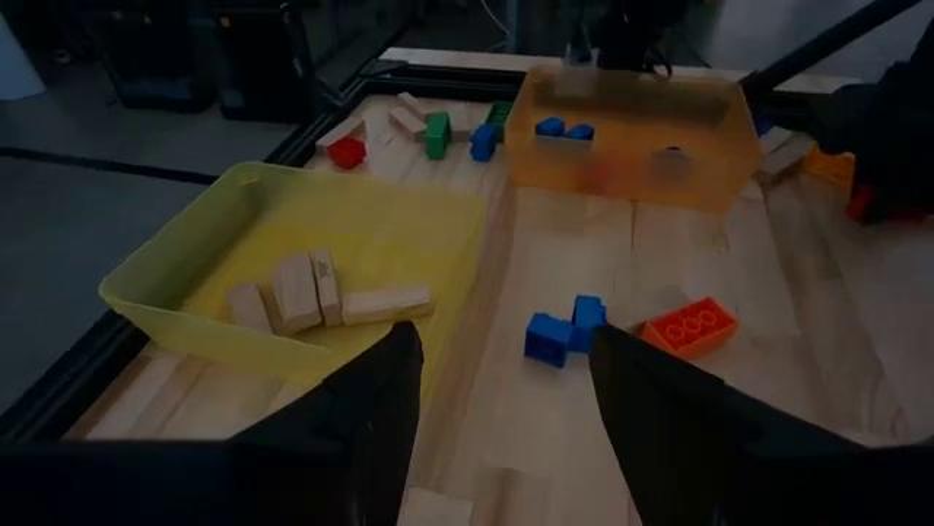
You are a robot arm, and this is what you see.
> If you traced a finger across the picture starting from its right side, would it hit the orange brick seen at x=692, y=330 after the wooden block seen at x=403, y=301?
no
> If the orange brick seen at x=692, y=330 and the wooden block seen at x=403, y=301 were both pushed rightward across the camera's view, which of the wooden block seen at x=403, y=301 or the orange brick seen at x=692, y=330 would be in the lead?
the orange brick
